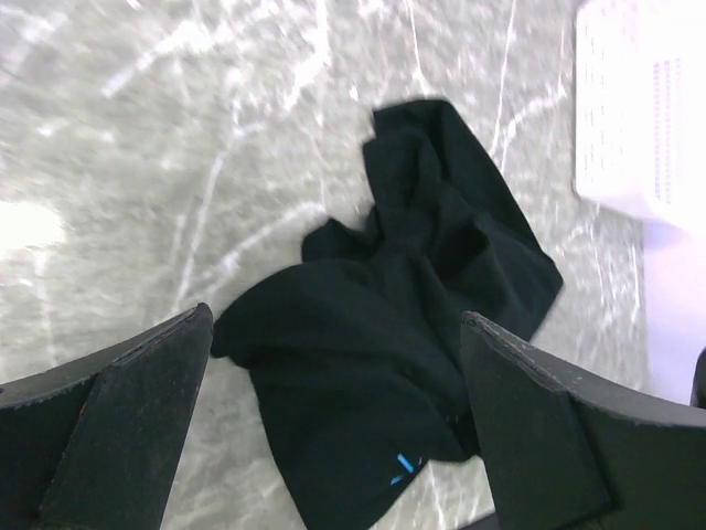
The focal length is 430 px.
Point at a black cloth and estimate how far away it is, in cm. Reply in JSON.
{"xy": [344, 339], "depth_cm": 28.6}
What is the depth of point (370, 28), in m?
0.392
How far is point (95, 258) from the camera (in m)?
0.259
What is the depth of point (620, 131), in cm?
59.9
